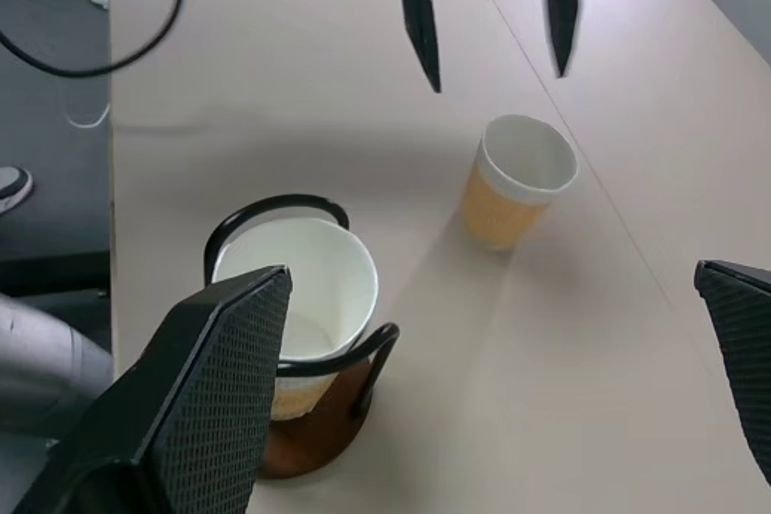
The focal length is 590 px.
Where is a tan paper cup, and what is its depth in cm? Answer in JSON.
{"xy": [525, 164], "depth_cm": 44.3}
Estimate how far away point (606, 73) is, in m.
0.66
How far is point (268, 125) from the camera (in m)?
0.46
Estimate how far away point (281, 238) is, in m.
0.26
